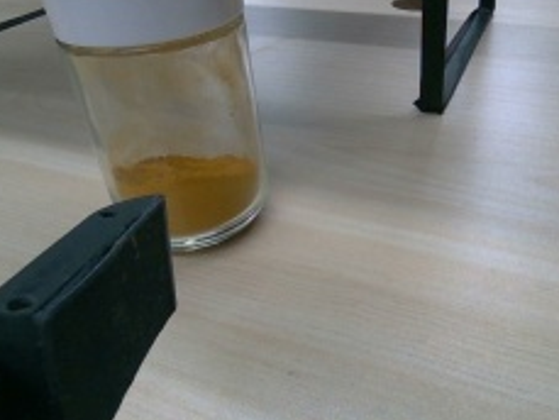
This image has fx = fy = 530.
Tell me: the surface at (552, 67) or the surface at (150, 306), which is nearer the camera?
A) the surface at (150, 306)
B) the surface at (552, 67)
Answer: A
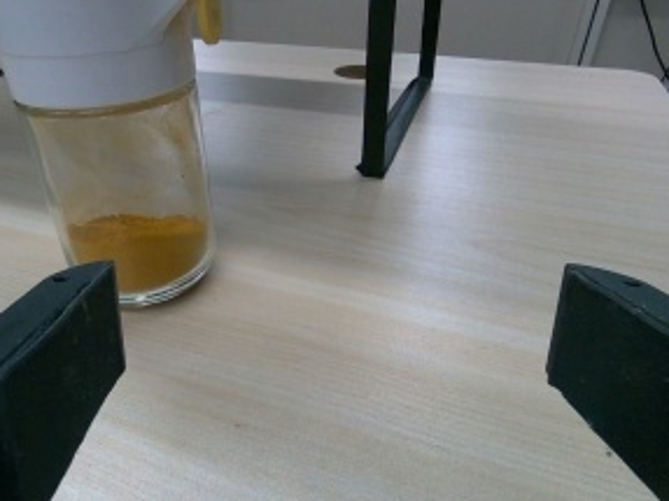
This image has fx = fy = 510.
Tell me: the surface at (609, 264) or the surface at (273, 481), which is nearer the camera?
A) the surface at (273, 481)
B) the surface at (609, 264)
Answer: A
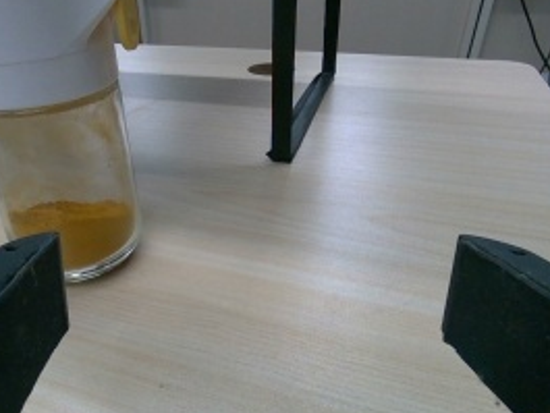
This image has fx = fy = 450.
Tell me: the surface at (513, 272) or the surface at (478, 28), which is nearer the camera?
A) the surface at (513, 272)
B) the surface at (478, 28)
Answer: A
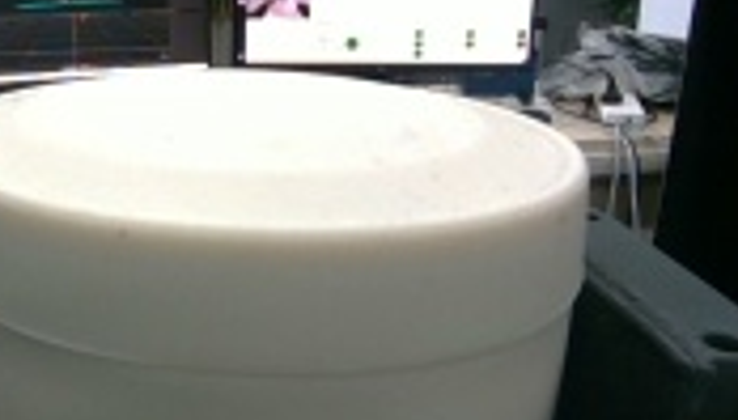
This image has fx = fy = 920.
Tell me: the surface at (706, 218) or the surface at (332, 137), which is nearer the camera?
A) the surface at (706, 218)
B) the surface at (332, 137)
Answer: B
